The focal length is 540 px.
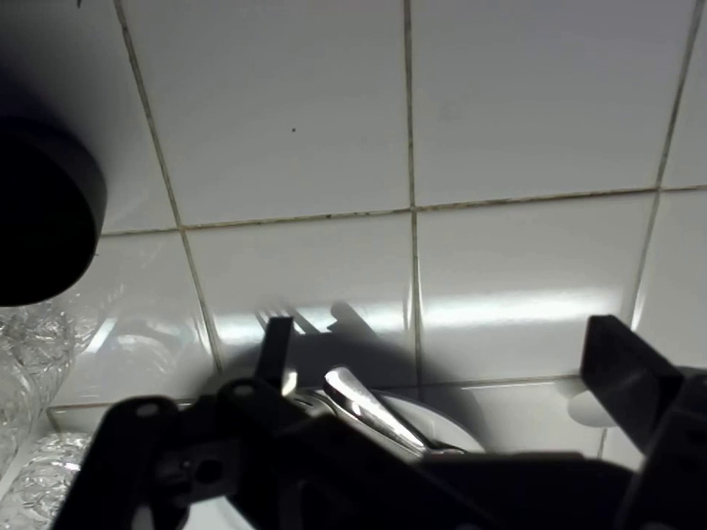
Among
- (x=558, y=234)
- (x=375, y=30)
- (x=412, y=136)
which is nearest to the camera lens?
(x=375, y=30)

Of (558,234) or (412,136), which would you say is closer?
(412,136)

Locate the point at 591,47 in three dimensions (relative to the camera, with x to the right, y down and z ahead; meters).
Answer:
(0.092, -0.084, 0.212)

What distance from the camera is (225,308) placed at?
0.917 feet

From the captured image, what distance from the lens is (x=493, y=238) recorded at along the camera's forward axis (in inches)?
10.13

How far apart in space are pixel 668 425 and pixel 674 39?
176 mm

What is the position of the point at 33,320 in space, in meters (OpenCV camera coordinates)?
(-0.163, 0.028, 0.271)

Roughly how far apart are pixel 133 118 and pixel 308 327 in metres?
0.13

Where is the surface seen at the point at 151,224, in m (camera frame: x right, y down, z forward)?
(-0.096, -0.019, 0.255)

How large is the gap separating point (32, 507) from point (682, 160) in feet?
1.20

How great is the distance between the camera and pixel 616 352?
14.3 centimetres

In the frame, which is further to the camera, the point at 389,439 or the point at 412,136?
the point at 389,439

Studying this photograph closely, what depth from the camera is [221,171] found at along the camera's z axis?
241mm

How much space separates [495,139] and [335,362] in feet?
0.47

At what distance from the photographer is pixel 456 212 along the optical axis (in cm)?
25.0

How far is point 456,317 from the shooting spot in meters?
0.28

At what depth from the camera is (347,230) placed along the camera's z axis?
25.6 centimetres

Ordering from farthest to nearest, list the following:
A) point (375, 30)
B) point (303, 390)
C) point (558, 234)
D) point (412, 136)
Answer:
point (303, 390) → point (558, 234) → point (412, 136) → point (375, 30)

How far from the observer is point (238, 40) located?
0.693ft

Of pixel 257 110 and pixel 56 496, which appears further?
pixel 56 496

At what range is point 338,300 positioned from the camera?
27.6cm

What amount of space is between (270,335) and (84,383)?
0.22 m

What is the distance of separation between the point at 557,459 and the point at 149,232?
0.21 metres
